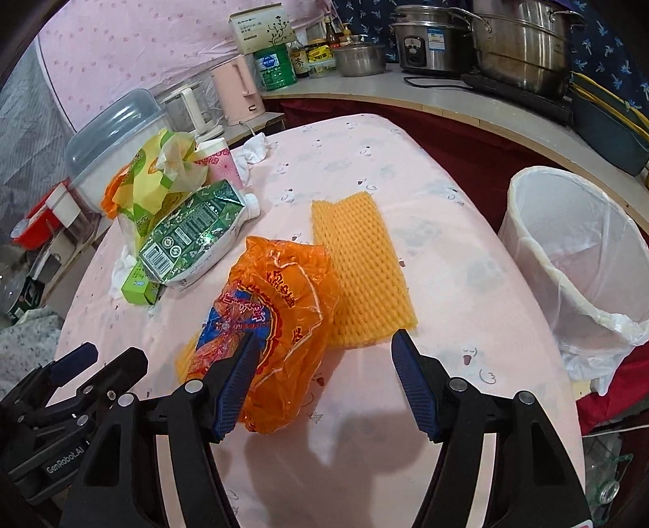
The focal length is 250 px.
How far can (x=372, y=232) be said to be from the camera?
19.6 cm

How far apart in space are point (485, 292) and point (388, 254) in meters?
0.08

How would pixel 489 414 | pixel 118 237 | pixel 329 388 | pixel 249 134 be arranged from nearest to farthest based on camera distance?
pixel 489 414
pixel 329 388
pixel 118 237
pixel 249 134

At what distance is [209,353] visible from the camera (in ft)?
0.47

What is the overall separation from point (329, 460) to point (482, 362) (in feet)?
0.36

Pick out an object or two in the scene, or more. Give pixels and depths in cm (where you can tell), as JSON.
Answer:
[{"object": "dark green carton", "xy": [191, 235], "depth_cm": 22.0}, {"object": "white lined bin", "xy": [576, 252]}, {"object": "counter", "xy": [405, 94], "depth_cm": 41.4}, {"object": "orange plastic wrapper", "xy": [279, 321], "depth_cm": 13.7}]

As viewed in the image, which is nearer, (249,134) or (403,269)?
(403,269)

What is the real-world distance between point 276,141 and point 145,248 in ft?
1.06

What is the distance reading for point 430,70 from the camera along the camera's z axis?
1.699ft

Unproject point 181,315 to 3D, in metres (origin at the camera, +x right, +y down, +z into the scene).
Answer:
(-0.138, 0.041, 0.209)

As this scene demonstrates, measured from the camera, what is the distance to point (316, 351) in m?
0.13

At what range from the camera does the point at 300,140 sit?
392 mm

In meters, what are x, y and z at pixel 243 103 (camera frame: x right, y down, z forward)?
(-0.276, -0.564, 0.669)

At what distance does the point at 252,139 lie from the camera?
1.208 feet

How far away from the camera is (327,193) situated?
0.892 feet

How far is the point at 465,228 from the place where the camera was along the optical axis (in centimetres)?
19.6

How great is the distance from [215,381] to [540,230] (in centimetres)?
43.2

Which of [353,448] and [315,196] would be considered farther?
[315,196]
